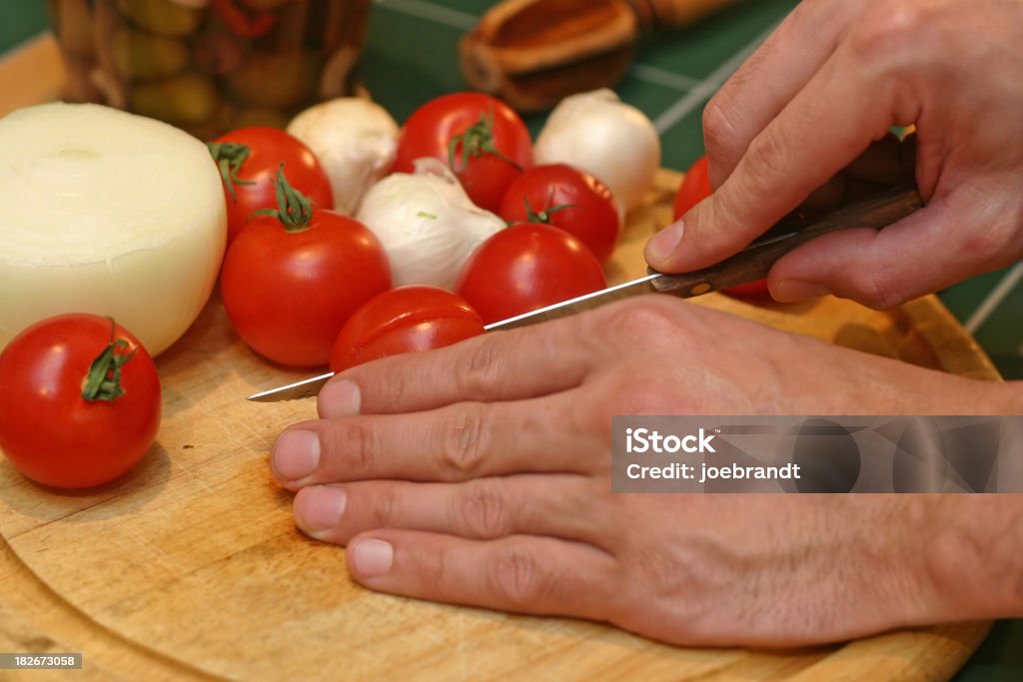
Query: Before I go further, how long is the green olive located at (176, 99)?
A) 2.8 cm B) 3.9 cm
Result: A) 2.8 cm
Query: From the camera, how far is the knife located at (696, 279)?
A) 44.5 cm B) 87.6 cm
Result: A) 44.5 cm
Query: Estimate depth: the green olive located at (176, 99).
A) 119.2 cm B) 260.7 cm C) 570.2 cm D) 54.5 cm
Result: D) 54.5 cm
